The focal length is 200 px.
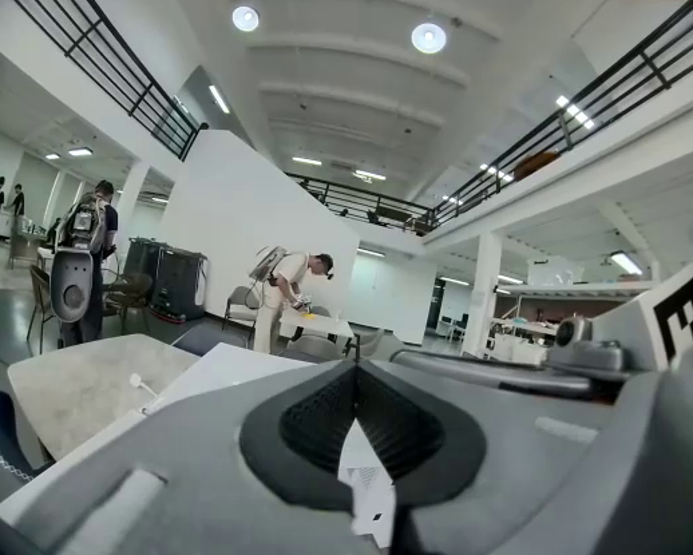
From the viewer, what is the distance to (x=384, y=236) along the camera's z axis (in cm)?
503.3

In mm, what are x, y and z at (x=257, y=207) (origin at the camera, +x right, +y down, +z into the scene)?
(-1541, -1181, 3220)

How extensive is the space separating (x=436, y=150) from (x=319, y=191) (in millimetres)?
3282

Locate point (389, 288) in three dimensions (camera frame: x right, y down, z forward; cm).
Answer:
(121.8, 30.8, 558.6)

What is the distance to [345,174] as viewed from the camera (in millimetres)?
5532

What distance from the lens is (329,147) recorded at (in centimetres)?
526.4

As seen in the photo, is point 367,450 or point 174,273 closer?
point 367,450

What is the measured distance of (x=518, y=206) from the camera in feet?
6.87

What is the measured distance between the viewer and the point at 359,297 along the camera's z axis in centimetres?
558.2

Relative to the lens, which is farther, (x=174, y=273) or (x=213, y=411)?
(x=174, y=273)

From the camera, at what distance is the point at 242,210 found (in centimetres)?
319.2

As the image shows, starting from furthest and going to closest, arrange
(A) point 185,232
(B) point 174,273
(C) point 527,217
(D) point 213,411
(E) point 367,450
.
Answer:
(A) point 185,232 → (B) point 174,273 → (C) point 527,217 → (E) point 367,450 → (D) point 213,411

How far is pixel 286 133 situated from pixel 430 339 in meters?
7.65

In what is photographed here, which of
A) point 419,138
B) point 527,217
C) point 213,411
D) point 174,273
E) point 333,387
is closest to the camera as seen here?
point 213,411

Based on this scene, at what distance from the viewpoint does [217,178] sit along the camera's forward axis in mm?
3184

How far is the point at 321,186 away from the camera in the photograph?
5082 mm

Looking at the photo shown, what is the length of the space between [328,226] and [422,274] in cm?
344.9

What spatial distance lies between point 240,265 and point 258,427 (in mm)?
3543

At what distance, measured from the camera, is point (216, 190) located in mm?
3164

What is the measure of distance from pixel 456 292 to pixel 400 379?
623.9 cm

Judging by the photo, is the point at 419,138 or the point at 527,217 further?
the point at 419,138

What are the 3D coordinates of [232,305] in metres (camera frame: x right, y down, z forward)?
(-1.607, 0.407, 2.653)

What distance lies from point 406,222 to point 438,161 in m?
1.84
